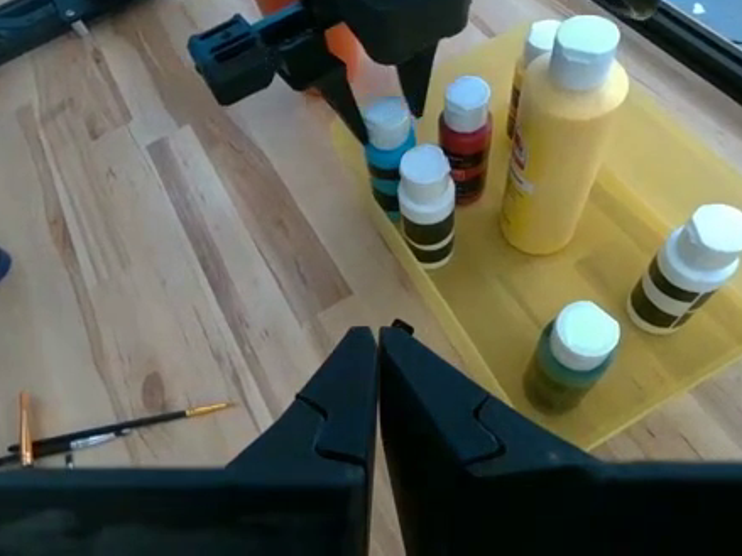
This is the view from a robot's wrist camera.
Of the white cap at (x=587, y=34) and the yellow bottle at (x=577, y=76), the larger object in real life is the yellow bottle.
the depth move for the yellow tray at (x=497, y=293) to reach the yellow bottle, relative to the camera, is closer
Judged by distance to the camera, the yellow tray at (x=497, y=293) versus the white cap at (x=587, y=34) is farther.
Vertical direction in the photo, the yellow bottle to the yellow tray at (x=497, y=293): down.
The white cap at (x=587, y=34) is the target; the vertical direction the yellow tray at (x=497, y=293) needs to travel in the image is up.
